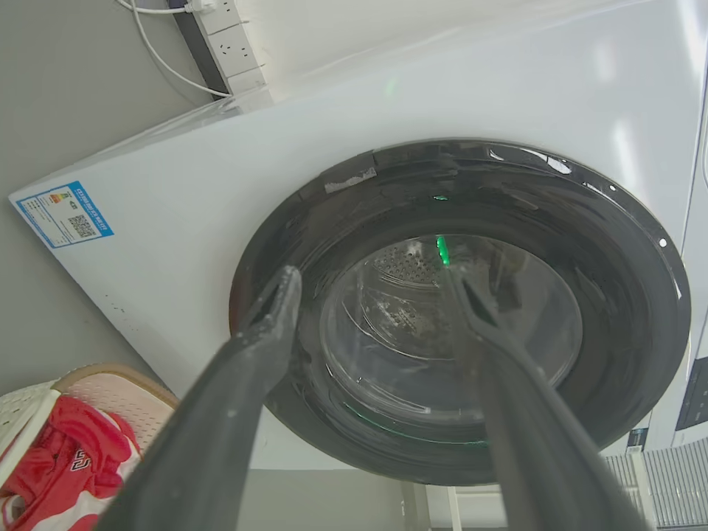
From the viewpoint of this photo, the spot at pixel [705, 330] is 0.39 m away.
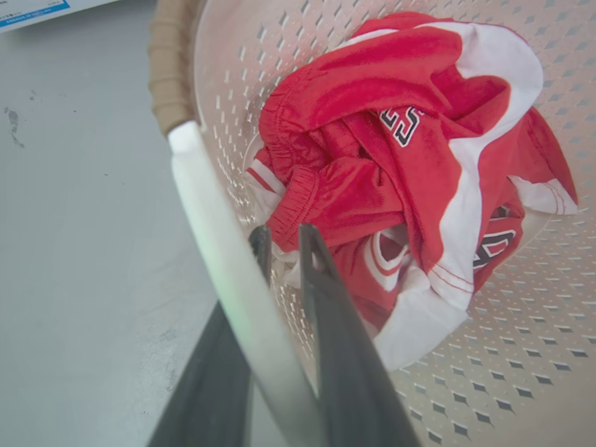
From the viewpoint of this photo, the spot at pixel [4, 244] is 0.22 m away.
